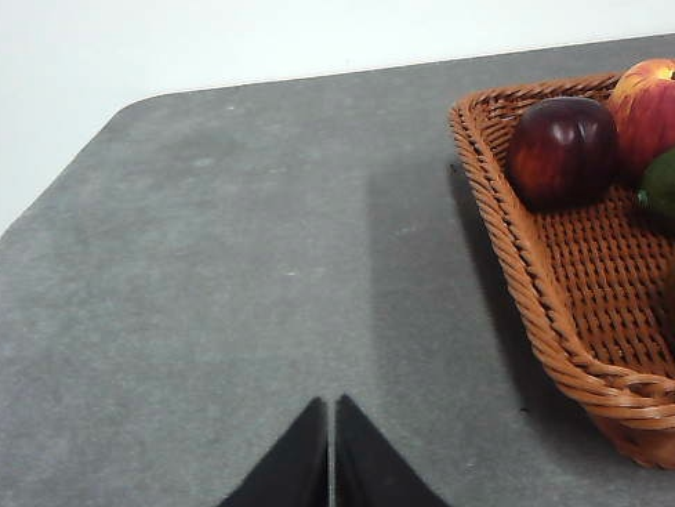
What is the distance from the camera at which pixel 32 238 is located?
0.459m

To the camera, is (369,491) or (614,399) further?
(614,399)

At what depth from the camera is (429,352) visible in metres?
0.303

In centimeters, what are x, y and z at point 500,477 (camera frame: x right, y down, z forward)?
(6.2, 8.6, 24.0)

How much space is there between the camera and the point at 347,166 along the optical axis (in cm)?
50.1

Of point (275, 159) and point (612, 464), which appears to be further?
point (275, 159)

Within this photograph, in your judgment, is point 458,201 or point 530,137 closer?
point 530,137

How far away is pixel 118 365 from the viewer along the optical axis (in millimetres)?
324

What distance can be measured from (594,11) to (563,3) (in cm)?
3.5

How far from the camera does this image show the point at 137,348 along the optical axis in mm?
333

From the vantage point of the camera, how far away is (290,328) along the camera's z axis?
1.094 ft

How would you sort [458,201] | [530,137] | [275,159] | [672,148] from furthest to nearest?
[275,159]
[458,201]
[530,137]
[672,148]

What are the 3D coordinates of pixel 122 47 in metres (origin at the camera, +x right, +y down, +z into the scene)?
(-0.239, -0.228, 0.700)

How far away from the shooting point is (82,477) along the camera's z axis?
0.264 m

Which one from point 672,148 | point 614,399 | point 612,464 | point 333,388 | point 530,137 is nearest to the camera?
point 614,399

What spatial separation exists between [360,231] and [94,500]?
225 millimetres

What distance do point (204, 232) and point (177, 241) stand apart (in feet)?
0.064

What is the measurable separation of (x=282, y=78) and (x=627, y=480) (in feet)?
1.912

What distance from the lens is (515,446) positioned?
0.251m

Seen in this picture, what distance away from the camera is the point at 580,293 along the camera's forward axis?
312 mm

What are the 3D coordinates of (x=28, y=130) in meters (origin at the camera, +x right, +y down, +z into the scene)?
(-0.366, -0.146, 0.746)

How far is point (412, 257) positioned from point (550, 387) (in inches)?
4.95

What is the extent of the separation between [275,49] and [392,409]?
525 millimetres
